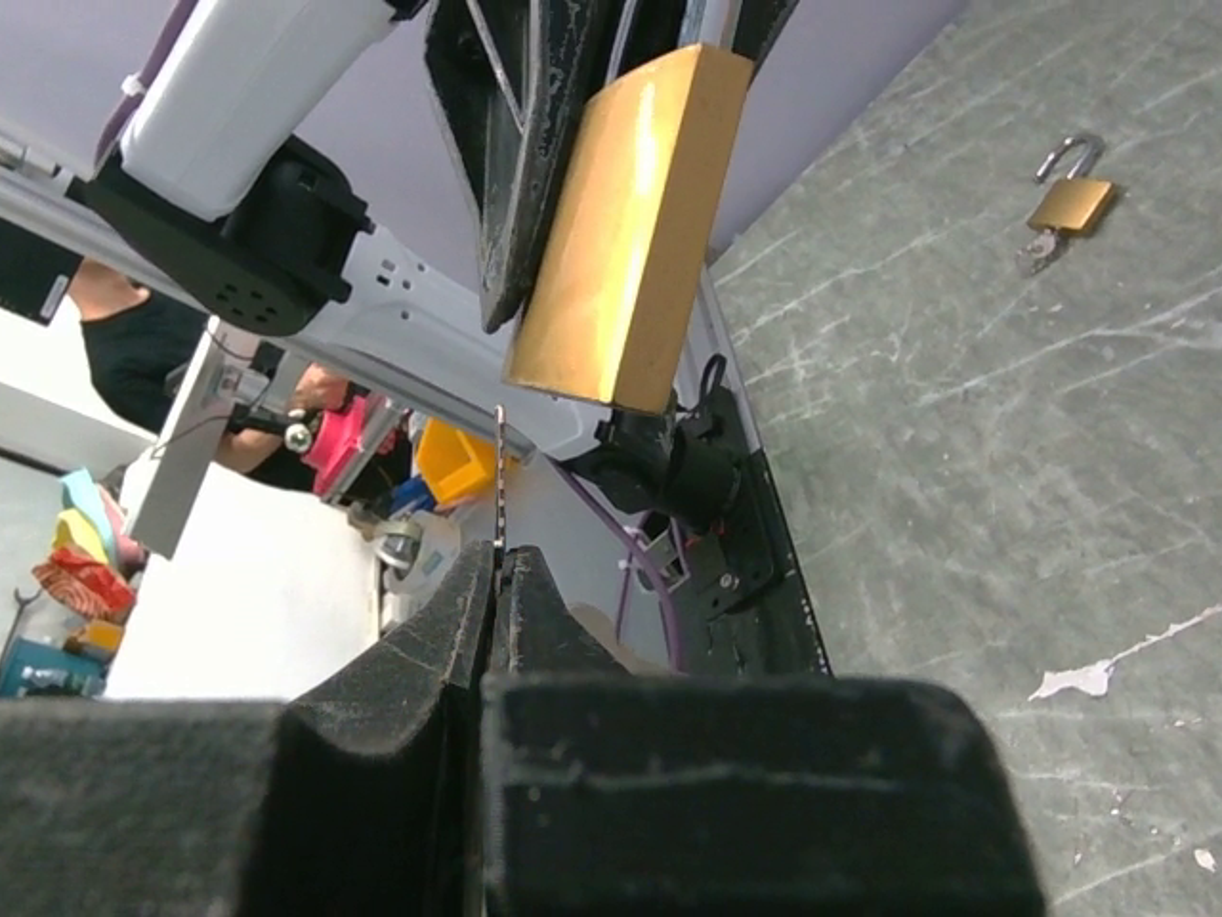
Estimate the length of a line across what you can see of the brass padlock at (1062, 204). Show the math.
Actual span ≈ 8.2 cm
Edge pixels: (1022, 262), (1105, 143)
Span in the image = √((1105 - 1022)² + (262 - 143)²) = 145 px
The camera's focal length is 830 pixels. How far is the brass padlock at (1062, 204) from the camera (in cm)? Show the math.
Distance = focal length × actual span / span in the image = 830 × 8.2 / 145 = 46.9 cm
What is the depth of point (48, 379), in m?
3.098
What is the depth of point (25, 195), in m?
0.739
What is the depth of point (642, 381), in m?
0.114
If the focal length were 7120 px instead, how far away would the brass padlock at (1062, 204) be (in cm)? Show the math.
Distance = focal length × actual span / span in the image = 7120 × 8.2 / 145 = 402.6 cm
